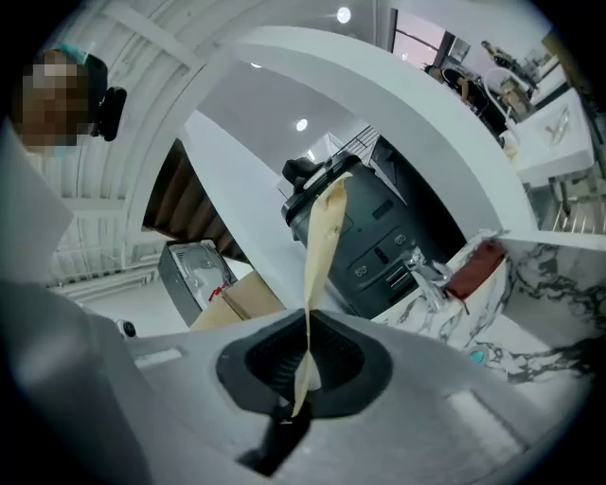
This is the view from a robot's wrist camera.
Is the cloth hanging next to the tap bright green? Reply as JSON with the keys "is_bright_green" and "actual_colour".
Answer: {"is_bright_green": false, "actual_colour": "dark red"}
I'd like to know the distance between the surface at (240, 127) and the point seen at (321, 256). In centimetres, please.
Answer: 568.3 cm
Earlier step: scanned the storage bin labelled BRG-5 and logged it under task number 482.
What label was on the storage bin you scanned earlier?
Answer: It was BRG-5.
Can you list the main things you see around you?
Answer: I can see a long pale strip, a large dark grey case-like object, a cloth, a metal tap, a marble-patterned surface, a cardboard box and ceiling lights.
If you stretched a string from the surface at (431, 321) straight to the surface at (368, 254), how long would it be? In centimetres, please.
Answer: 40.8 cm
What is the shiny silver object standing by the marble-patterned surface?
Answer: It is a metal tap.
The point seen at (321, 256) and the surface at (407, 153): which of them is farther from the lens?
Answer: the surface at (407, 153)
